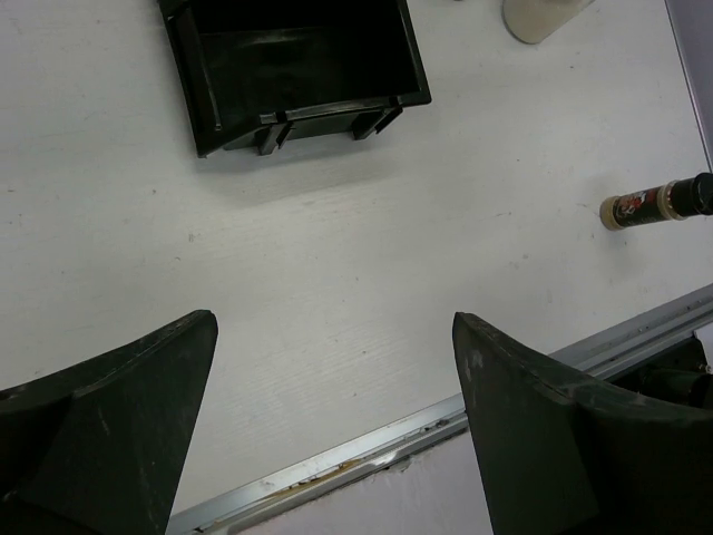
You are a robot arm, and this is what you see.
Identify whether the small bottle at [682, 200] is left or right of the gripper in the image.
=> Right, judging by the image.
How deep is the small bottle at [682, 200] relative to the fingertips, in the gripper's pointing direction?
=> Close to 9.3 in.
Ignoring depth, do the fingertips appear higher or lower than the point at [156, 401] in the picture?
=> In the picture, the fingertips appear higher than the point at [156, 401].
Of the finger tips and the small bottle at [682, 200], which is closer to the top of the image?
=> The small bottle at [682, 200] is closer to the top edge than the finger tips.
